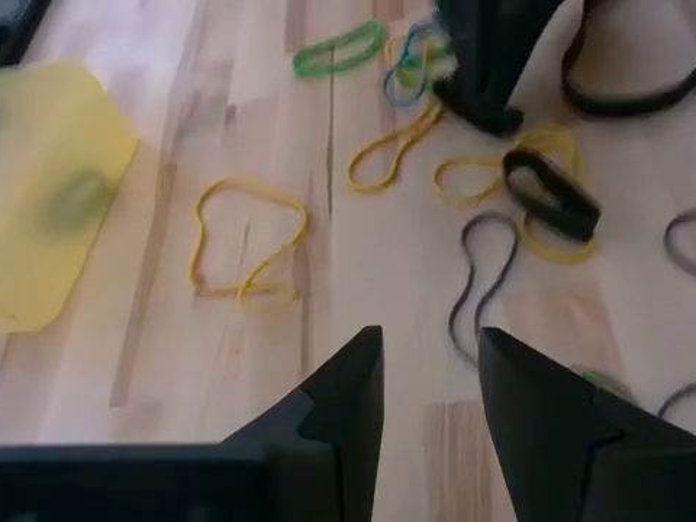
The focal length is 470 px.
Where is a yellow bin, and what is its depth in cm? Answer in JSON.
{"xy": [19, 254], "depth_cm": 27.5}
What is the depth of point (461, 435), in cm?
19.9
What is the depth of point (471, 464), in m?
0.193
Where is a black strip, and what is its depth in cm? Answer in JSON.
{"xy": [570, 215], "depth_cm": 21.5}
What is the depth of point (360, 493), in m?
0.074
